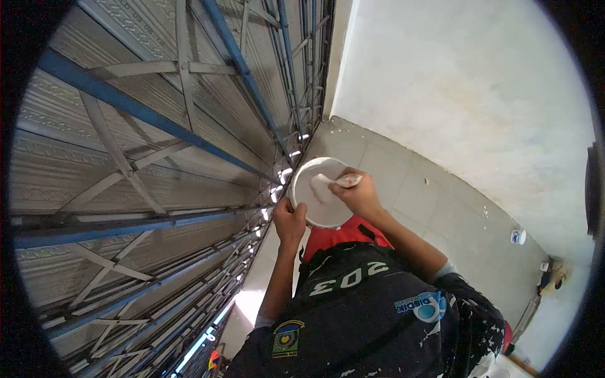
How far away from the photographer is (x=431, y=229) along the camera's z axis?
137.2 centimetres

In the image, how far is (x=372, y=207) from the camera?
37.5 cm

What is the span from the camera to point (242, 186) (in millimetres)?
707

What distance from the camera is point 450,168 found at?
1.271 m

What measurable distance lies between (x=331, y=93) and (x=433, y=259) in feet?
3.364

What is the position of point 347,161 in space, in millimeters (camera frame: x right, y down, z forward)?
(312, -217, 1407)

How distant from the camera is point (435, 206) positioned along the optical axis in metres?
1.381

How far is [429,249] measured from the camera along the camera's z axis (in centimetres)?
33.4

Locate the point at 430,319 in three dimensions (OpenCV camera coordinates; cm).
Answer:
(14.0, 14.4, 14.6)

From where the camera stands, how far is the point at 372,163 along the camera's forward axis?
142.4cm

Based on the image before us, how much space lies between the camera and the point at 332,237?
0.641 m

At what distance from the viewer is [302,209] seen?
0.433 m

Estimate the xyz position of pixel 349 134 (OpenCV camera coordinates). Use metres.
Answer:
(0.341, -0.435, 1.424)
